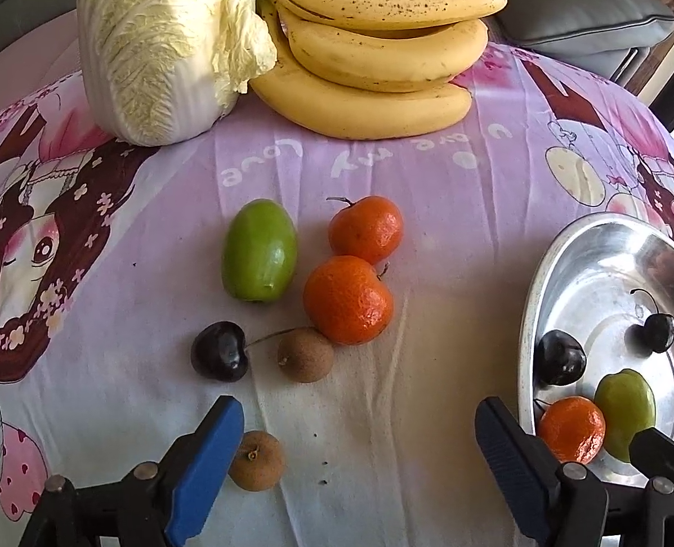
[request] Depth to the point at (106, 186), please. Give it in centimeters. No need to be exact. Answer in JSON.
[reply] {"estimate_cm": 20}
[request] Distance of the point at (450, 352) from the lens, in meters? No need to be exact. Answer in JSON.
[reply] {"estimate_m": 0.16}
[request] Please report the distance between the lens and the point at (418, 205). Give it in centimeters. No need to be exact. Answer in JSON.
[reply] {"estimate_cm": 19}
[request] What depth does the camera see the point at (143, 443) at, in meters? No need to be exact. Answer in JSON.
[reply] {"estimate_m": 0.13}
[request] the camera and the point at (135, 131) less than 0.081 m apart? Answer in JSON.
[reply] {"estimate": false}
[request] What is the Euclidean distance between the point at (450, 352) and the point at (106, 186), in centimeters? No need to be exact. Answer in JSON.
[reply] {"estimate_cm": 24}
